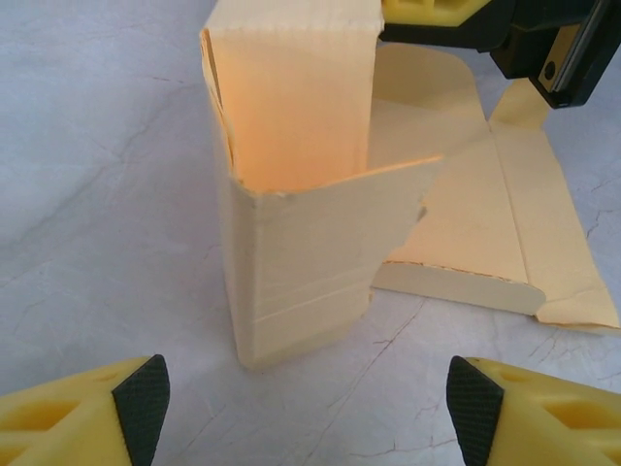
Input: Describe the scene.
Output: A cream-coloured cardboard piece with torn edges stands upright on a pale, marbled surface, with another flattened, folded piece lying behind it. Yellow and black gripper fingers show at the bottom corners, and another yellow and black device is at the top right.
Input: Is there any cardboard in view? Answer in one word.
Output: Yes
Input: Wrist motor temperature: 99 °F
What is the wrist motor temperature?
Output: The wrist motor temperature is 99 °F.
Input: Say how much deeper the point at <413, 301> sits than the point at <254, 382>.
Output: 3.1 centimetres.
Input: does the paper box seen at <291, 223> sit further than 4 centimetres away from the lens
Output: Yes.
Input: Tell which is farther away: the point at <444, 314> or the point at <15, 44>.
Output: The point at <15, 44>.
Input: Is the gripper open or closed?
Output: The gripper is open.
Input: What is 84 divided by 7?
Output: It's 12.
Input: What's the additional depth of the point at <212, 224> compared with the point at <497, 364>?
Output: 9.1 centimetres.
